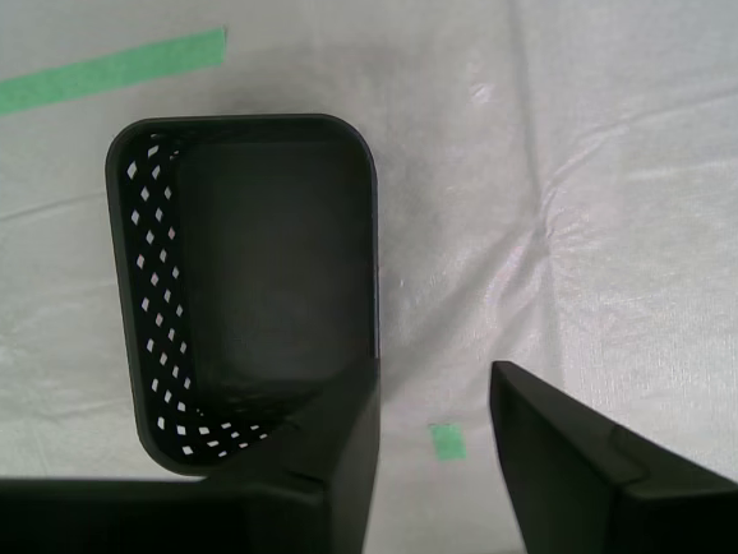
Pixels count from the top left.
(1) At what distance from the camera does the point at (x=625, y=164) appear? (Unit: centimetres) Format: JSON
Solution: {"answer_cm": 27.0}
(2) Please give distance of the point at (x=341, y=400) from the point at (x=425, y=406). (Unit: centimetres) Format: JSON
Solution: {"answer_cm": 24.5}
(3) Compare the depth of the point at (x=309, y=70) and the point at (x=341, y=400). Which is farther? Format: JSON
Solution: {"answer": "point at (x=309, y=70)"}
